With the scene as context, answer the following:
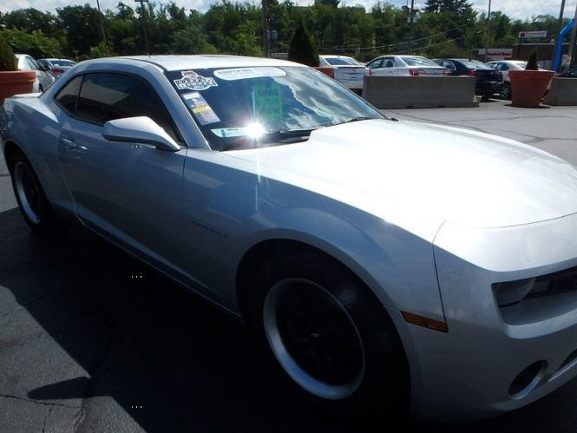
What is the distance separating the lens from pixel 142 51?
7319 centimetres

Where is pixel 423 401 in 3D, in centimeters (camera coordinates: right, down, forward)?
(48, 66, 164)

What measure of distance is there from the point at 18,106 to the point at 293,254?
11.0ft

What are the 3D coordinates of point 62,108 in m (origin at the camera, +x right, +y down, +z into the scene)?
(-1.68, -0.80, 3.60)

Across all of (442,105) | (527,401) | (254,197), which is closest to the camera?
(527,401)

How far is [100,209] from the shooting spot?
3.11m

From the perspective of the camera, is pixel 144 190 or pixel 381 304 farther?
pixel 144 190

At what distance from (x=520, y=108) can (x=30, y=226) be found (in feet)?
45.3

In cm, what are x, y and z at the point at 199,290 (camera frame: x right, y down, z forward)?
(-47, 39, 249)

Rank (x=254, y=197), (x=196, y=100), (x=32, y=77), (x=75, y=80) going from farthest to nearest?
(x=32, y=77) → (x=75, y=80) → (x=196, y=100) → (x=254, y=197)

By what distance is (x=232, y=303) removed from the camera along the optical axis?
2.29 m

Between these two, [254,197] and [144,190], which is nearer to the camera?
[254,197]

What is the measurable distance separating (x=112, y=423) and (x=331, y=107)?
7.12ft

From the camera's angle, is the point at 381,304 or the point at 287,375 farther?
the point at 287,375

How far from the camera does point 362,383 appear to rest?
1.79 metres

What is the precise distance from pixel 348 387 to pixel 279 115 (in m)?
1.53

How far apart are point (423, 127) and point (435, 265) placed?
5.54 ft

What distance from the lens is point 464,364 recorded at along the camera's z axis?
4.99 ft

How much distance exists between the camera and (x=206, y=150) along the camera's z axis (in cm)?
234

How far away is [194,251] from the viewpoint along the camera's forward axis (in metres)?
2.37

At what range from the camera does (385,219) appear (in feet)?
5.40

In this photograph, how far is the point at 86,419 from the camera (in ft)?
6.77

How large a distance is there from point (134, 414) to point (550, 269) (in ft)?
5.92
